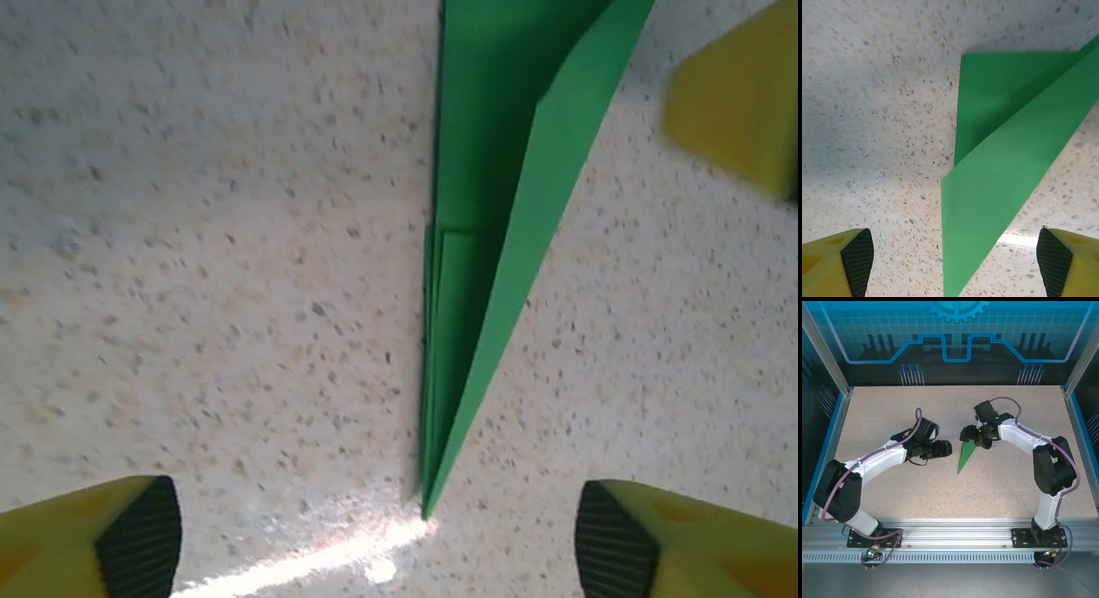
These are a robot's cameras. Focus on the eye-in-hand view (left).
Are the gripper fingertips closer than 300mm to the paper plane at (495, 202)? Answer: yes
